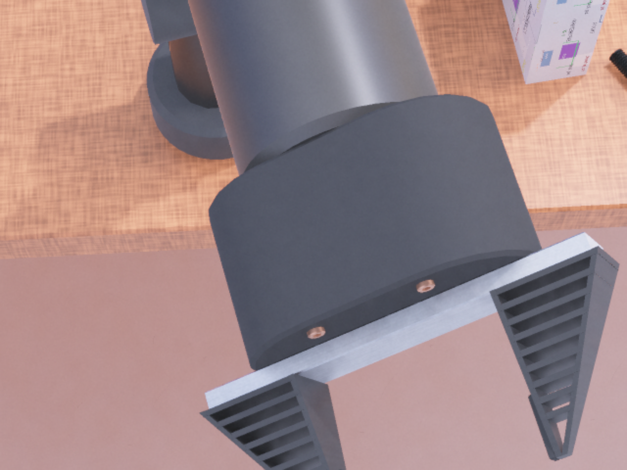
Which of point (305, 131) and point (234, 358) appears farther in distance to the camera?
point (234, 358)

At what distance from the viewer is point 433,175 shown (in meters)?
0.401

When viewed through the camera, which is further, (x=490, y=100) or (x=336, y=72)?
(x=490, y=100)

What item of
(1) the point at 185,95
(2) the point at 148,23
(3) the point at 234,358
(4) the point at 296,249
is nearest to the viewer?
(4) the point at 296,249

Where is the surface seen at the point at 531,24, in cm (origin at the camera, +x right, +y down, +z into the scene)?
(12.4, -11.9, 84.2)

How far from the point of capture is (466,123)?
1.352ft

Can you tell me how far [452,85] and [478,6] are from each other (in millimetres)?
58

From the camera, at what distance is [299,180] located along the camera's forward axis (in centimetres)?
41.5

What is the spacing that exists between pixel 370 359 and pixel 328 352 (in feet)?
0.054

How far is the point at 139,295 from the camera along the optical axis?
4.860ft

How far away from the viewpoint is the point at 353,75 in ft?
1.369

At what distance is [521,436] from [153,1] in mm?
810

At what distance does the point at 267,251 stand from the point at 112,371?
1.058 m

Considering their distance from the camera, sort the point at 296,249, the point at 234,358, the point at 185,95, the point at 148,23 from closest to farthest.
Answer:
the point at 296,249 < the point at 148,23 < the point at 185,95 < the point at 234,358

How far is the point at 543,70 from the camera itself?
870mm

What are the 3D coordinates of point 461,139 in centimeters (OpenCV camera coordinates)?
(4.1, -2.6, 40.8)

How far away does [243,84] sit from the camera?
0.429 m

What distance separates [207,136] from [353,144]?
42.9cm

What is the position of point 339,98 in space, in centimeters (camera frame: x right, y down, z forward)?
(0.7, -3.8, 41.4)

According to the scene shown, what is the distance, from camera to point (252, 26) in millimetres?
429

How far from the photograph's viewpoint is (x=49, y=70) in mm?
887

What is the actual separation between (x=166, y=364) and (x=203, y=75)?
2.257 feet
